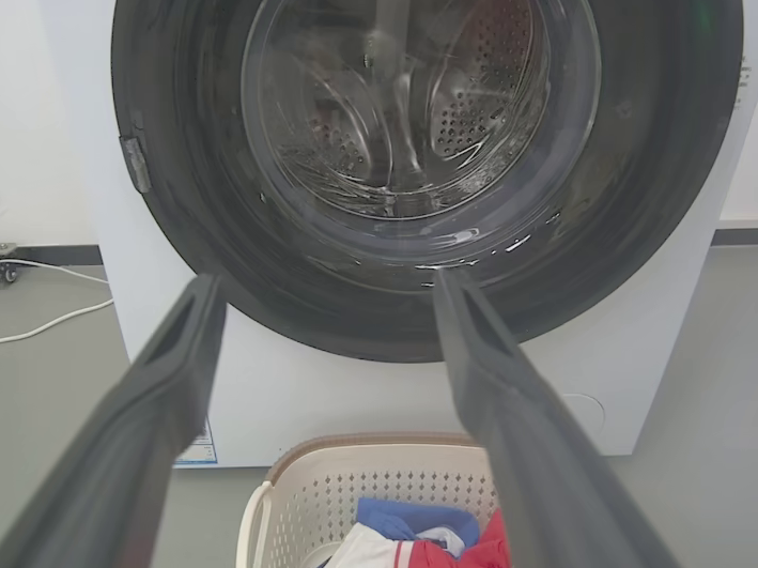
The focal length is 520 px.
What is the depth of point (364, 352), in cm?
52.7
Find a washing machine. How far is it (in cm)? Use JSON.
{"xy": [403, 75], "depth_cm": 47.6}
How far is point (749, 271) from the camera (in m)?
1.11
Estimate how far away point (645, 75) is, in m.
0.41
